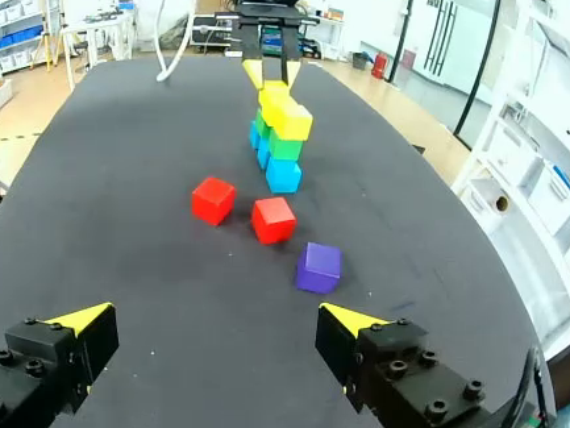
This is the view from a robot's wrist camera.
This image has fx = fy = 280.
**Guess how far the surface at (221,391) is from the lens. [millimetres] No need to be exact.**
The camera is 157 millimetres from the surface at (221,391).

**Estimate the camera's range to the purple cube seen at (319,266). [millimetres] No need to be exact.**
The purple cube seen at (319,266) sits about 218 millimetres away.

**In terms of distance to the camera, which is greater: the surface at (331,44) or the surface at (362,364)?**
The surface at (331,44) is farther.

**distance from camera to the surface at (353,360)? [millimetres] No need to be exact.**
Around 82 millimetres.

**What's the distance from my viewpoint to the surface at (446,287)? [millimetres] No need to be exact.**
About 268 millimetres.

**Does the surface at (363,287) lie farther from the camera than the surface at (30,57)? Write 1 for yes and 0 for no.**
0

